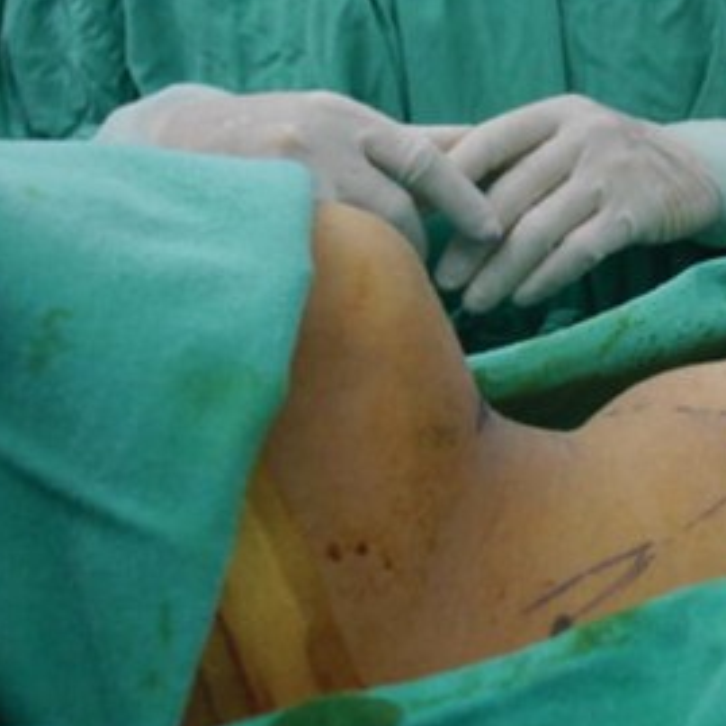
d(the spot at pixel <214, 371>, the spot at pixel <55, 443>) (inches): 2
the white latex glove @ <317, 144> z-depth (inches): 43
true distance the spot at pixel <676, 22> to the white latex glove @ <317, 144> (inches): 12
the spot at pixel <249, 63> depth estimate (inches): 52
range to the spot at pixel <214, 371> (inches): 32
